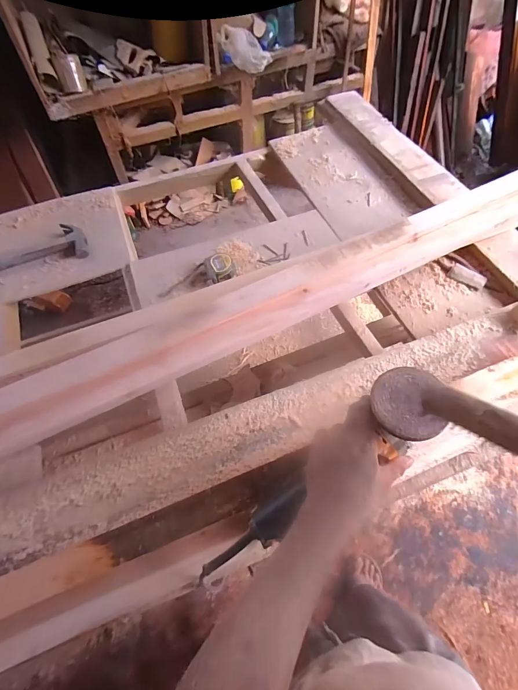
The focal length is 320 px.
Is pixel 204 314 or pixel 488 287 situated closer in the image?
pixel 204 314

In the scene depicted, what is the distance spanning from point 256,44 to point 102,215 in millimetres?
1237

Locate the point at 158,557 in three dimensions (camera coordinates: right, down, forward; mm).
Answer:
(-134, 283, 428)

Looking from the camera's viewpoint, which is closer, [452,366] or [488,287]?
[452,366]

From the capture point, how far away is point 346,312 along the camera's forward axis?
2.361 feet

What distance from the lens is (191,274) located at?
77.7cm

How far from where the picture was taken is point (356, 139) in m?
1.02

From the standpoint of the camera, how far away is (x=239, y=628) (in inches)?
10.57

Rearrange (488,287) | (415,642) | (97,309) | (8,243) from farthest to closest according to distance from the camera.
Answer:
(97,309) → (8,243) → (488,287) → (415,642)

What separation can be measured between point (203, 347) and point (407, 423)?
1.100 feet

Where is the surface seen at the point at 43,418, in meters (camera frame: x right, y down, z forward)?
(-0.367, 0.125, 0.548)

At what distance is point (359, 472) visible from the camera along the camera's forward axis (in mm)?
353

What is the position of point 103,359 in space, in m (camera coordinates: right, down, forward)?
(-0.265, 0.024, 0.548)

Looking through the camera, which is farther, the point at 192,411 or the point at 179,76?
the point at 179,76

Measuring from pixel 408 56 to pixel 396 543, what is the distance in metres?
2.67

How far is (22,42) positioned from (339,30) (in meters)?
1.51

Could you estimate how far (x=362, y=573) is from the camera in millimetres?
1077

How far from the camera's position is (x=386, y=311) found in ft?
2.36

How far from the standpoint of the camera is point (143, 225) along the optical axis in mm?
2075

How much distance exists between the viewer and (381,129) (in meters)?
1.00

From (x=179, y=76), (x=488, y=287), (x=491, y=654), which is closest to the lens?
(x=488, y=287)

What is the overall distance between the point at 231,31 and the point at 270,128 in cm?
65.5

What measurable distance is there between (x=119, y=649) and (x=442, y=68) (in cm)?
334.1
